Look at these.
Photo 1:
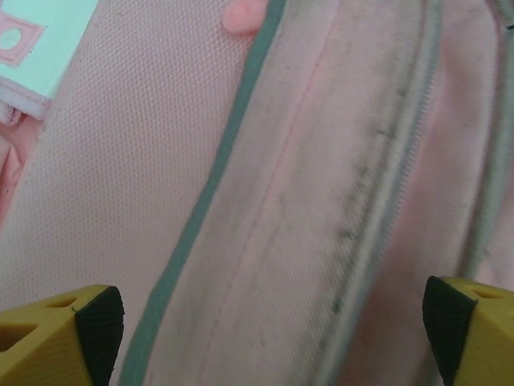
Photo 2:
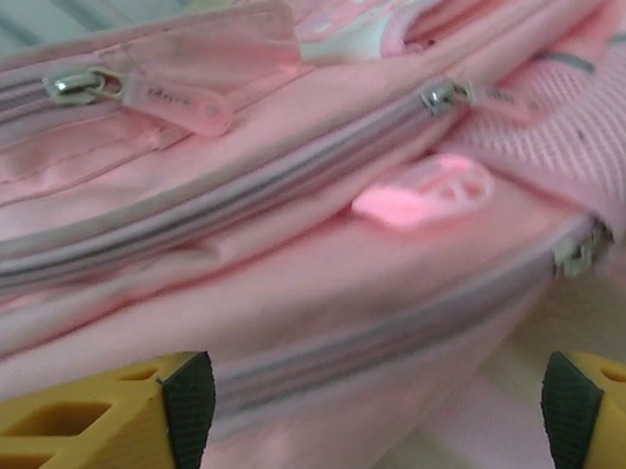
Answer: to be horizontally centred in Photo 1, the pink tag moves right.
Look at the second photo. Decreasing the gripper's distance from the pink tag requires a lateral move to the right.
